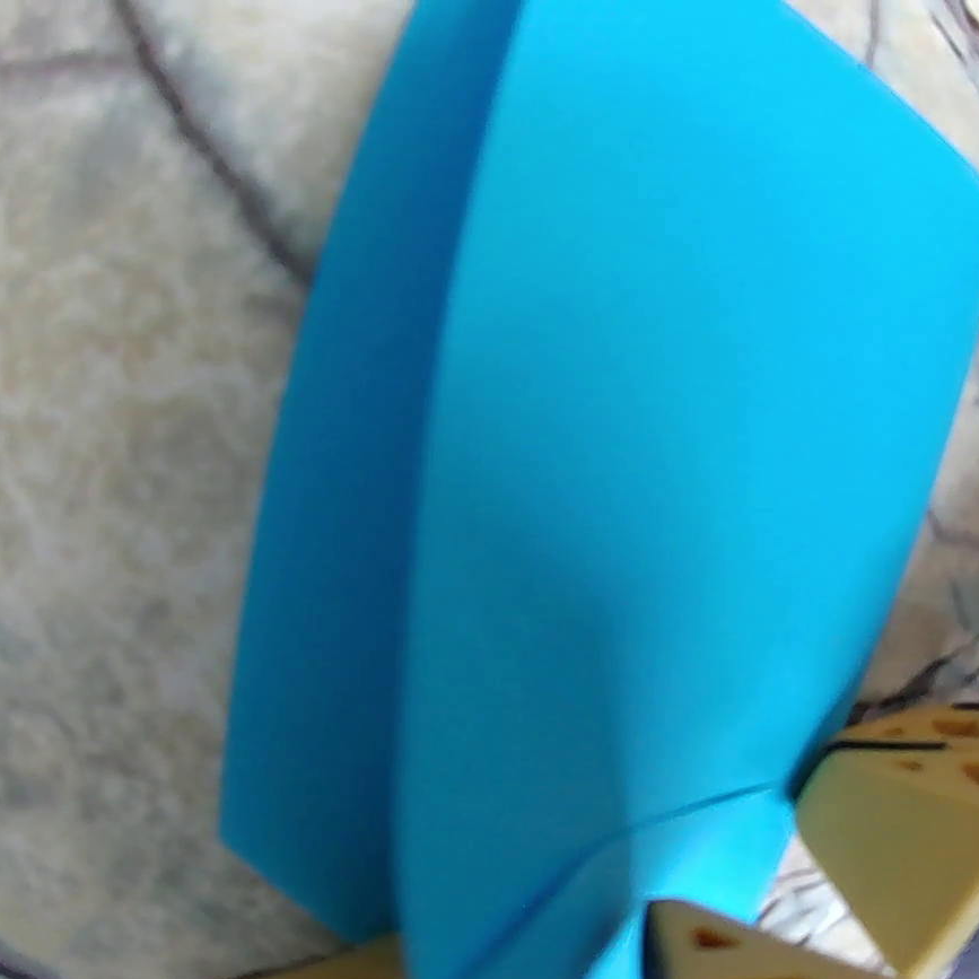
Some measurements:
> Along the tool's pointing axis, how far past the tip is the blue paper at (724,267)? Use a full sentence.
The remaining forward travel before the fingers are even with the blue paper at (724,267) is 1.5 centimetres.
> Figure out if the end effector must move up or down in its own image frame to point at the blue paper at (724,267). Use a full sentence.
For the jaws to point directly at the blue paper at (724,267), the camera frame direction is up.
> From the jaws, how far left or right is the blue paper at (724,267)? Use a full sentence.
With respect to the gripper tips, the lateral displacement of the blue paper at (724,267) is 2.0 centimetres right.
